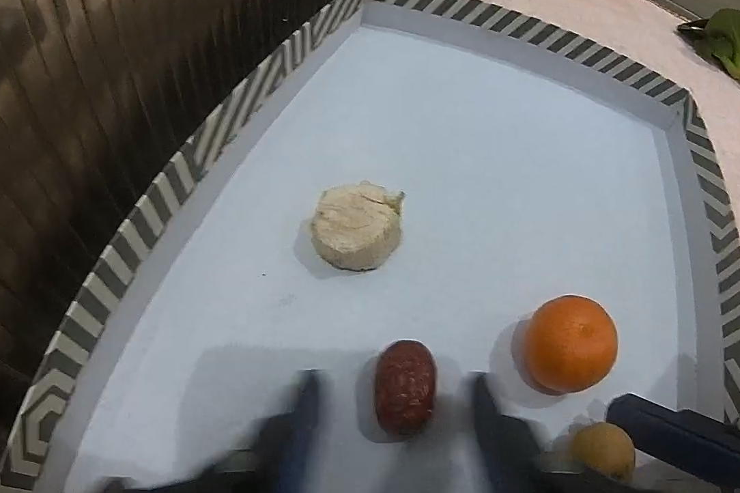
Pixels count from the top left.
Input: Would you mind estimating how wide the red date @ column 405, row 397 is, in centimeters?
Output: 2 cm
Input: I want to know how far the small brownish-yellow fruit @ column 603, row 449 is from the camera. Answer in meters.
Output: 0.11 m
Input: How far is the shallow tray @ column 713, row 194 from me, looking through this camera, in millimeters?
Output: 167 mm
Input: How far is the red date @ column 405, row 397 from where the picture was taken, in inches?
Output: 5 in
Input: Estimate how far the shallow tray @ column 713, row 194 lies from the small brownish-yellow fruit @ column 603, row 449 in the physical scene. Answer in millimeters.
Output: 151 mm
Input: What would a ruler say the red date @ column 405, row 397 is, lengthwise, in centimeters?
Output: 3 cm
